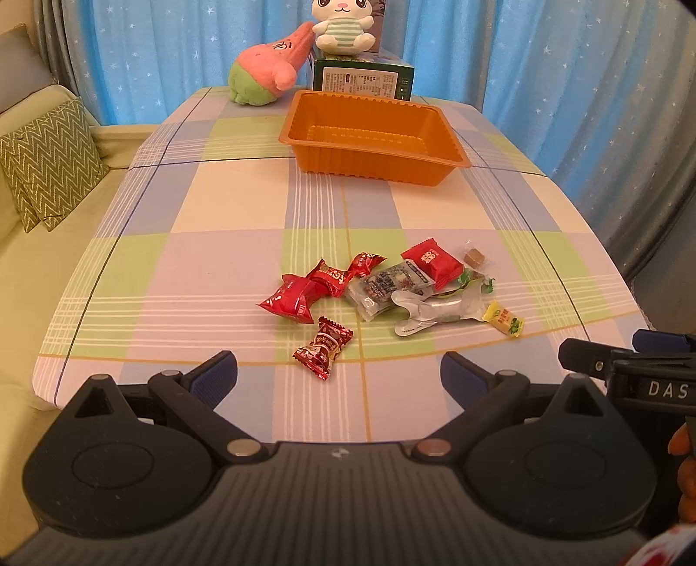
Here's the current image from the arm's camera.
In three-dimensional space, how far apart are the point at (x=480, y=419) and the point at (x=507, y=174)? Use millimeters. 595
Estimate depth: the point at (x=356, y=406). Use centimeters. 25.3
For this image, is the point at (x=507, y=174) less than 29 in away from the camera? yes
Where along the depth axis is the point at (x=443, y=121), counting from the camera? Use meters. 0.502
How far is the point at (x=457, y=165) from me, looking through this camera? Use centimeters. 41.2
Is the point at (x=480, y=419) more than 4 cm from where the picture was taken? yes
